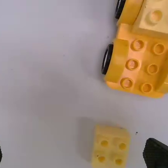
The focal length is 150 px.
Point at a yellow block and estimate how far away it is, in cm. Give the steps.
Pixel: (111, 148)
Edge pixels: (92, 146), (128, 151)
Apparent size = √((128 − 92)² + (151 − 146)²) = 36 px
Real size ≈ 3.2 cm
Depth = focal length × real size ÷ apparent size = 150 × 3.2 ÷ 36 = 13.3 cm
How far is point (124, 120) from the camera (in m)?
0.15
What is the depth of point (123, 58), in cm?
11.4
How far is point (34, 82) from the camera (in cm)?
15.6
